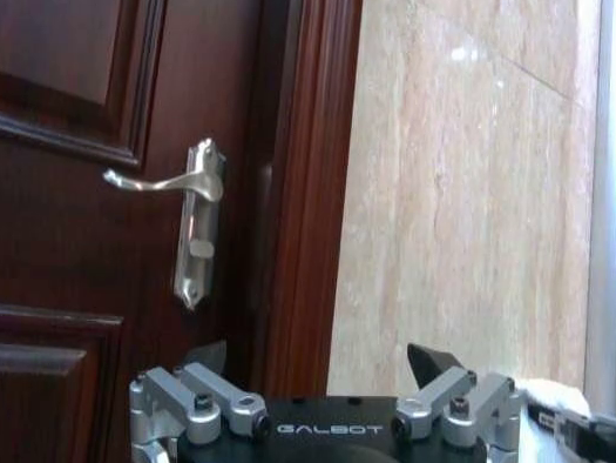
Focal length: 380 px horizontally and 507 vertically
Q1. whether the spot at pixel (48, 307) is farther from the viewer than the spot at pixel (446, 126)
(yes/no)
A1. No

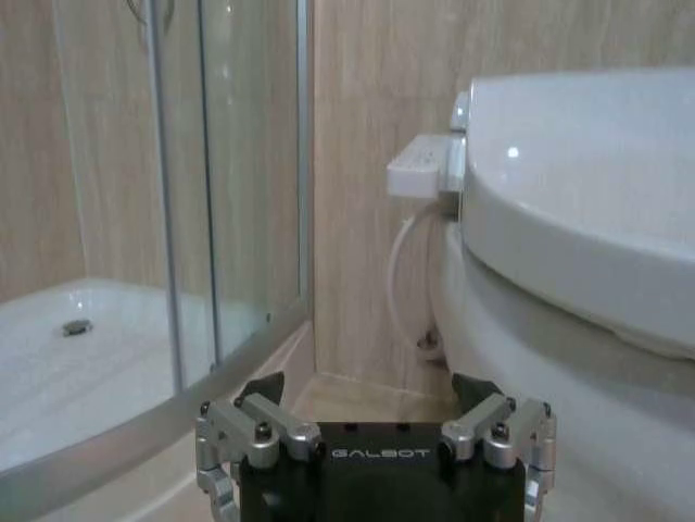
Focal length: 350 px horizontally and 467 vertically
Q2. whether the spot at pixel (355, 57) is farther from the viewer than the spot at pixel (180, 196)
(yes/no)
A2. Yes

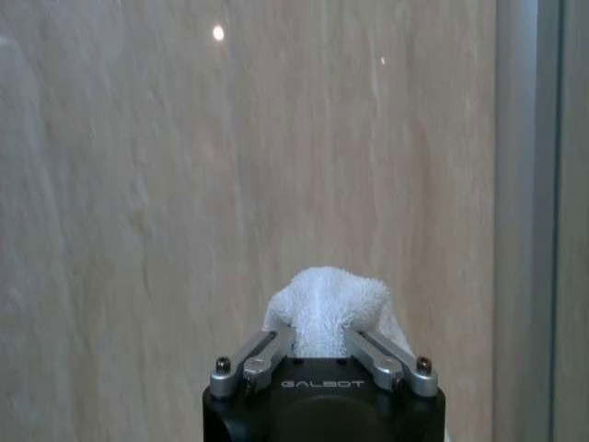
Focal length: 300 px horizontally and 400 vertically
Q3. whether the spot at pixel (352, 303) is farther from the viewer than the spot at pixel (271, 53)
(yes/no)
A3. No

